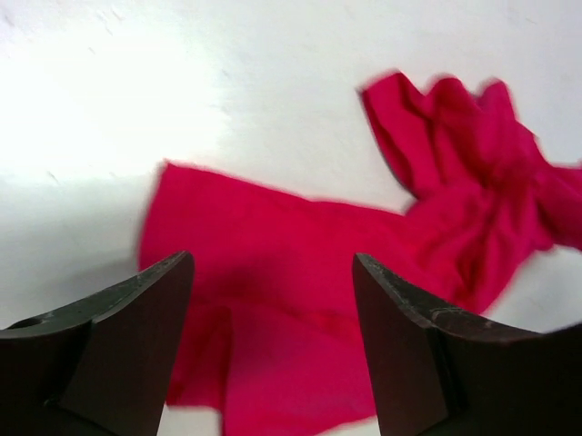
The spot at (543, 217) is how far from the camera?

Looks like 30.0 cm.

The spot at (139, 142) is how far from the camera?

Looks like 20.1 cm.

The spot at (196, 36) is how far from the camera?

Looks like 21.0 cm.

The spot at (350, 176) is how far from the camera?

Looks like 27.6 cm.

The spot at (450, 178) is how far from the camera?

Looks like 30.6 cm.

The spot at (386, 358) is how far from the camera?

Looks like 9.8 cm.

